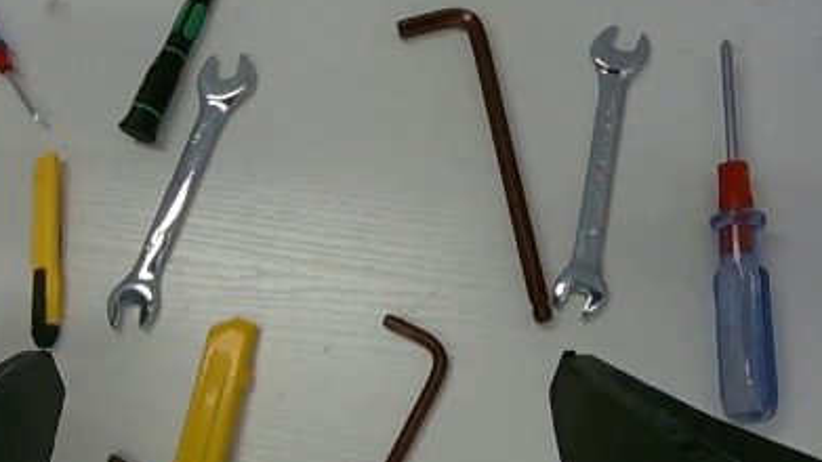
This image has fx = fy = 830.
If I draw an arrow from the blue screwdriver located at (749, 374) to the gripper, does it point left or right? Left
Which way should the wrist shift in the image, left or right, to go from hovering above the long hex key located at (394, 322) to hovering above the blue screwdriver located at (749, 374)? Right
